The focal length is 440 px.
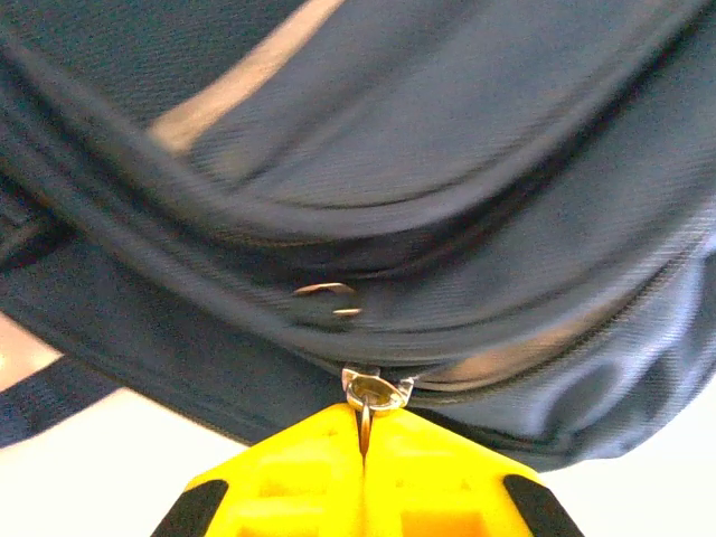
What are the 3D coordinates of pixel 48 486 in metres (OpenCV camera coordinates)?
(-0.127, 0.089, 0.178)

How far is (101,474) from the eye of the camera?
0.182 meters

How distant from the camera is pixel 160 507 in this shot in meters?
0.183

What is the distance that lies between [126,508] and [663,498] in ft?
0.837

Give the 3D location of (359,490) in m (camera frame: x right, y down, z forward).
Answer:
(0.000, 0.031, 0.061)

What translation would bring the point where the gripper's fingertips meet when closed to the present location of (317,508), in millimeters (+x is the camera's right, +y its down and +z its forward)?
(-7, -3, -35)

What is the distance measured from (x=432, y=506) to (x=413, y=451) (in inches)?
0.54

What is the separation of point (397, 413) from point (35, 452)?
175 mm

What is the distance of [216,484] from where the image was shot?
0.062 meters

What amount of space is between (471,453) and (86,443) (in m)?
0.180

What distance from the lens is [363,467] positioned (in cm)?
6.8

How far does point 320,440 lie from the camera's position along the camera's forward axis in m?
0.076

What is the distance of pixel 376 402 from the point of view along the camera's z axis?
0.290ft

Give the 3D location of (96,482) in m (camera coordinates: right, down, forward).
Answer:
(-0.109, 0.089, 0.181)

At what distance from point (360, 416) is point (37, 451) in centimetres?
16.9

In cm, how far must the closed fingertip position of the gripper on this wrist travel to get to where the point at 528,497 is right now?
4.1

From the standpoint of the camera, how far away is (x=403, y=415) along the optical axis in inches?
3.36

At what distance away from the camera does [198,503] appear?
5.8cm

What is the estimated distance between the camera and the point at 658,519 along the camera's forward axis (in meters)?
0.218
